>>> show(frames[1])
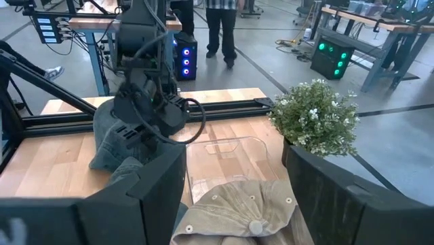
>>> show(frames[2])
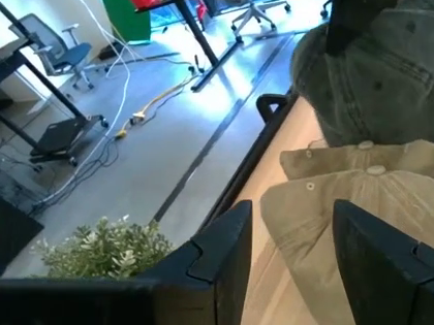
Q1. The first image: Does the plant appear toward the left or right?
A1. right

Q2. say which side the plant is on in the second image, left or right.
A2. left

